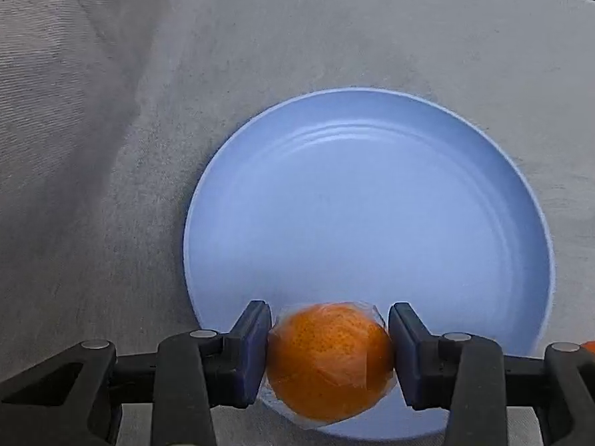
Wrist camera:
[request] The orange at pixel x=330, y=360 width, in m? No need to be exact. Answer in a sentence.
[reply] A grasp on the orange at pixel x=330, y=360 requires a jaw opening of about 0.03 m.
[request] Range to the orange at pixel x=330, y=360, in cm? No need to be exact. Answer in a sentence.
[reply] Measured from the camera, the orange at pixel x=330, y=360 is 12 cm away.
